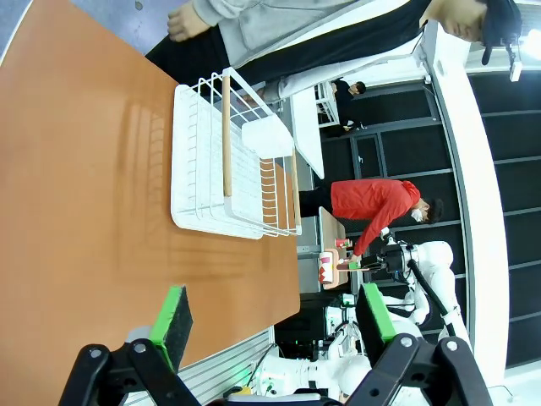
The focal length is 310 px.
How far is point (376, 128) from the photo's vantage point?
3355 millimetres

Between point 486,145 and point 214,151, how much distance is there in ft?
10.553

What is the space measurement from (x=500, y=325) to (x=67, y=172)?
11.780ft

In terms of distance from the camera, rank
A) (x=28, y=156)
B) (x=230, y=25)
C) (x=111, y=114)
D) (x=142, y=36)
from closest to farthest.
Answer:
(x=28, y=156)
(x=111, y=114)
(x=230, y=25)
(x=142, y=36)

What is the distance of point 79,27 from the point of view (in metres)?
0.365

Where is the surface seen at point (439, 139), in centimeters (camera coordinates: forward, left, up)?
(307.1, -193.3, 76.9)

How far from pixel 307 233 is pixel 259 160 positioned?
3.354 feet

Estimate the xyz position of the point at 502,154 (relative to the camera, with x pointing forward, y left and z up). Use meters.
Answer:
(2.667, -2.569, 0.588)

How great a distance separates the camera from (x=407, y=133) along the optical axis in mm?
3218

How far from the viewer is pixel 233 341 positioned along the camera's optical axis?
26.80 inches

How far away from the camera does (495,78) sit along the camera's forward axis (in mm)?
2774

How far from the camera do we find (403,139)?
3.225m

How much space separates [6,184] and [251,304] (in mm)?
671

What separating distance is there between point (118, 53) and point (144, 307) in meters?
0.443

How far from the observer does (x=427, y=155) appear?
310.9 centimetres

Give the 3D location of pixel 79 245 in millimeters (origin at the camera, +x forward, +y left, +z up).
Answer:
(356, 256, -51)

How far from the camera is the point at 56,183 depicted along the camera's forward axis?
33.1cm

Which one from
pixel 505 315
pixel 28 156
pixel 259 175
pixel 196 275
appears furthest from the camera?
pixel 505 315

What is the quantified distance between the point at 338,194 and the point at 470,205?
170.8 cm

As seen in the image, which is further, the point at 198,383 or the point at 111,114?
the point at 198,383

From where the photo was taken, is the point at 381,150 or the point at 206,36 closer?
the point at 206,36

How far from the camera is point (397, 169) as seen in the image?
10.551 ft

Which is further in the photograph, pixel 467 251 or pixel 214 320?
pixel 467 251
